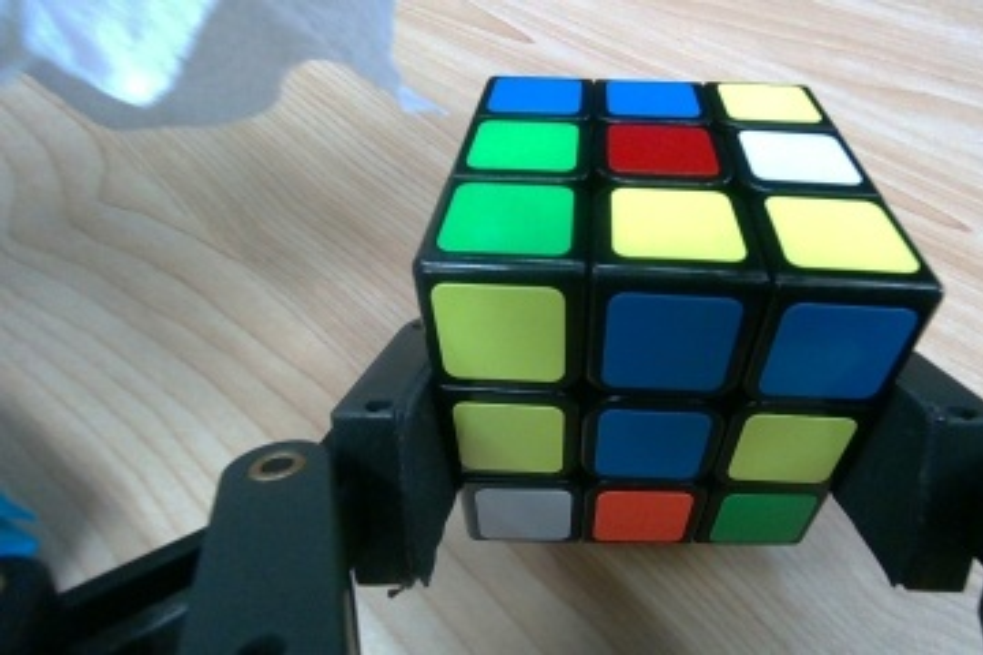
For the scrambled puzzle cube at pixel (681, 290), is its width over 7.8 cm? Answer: no
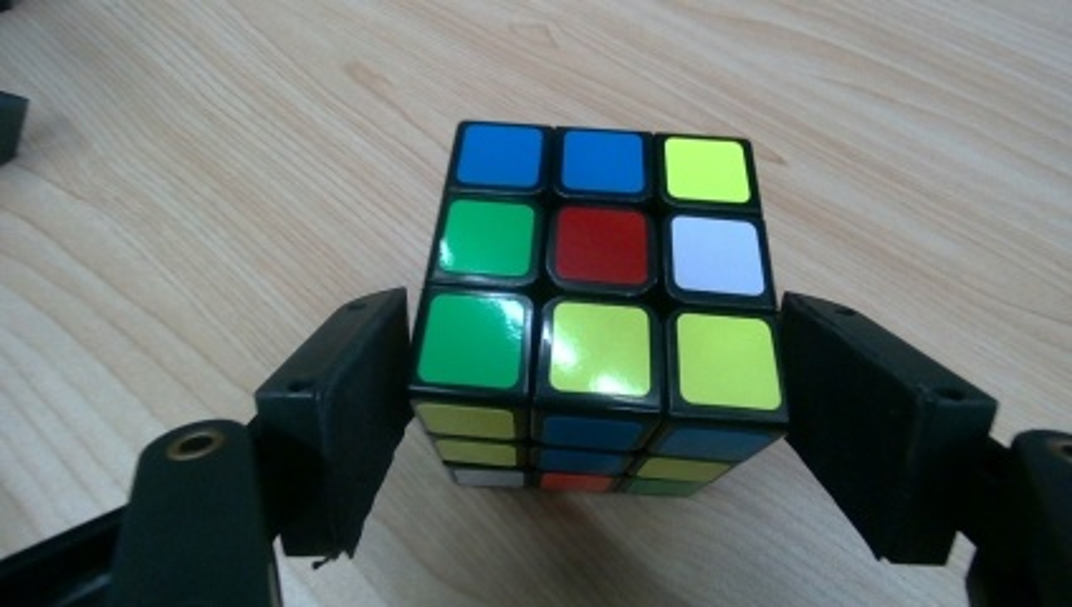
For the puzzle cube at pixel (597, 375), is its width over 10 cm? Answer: no
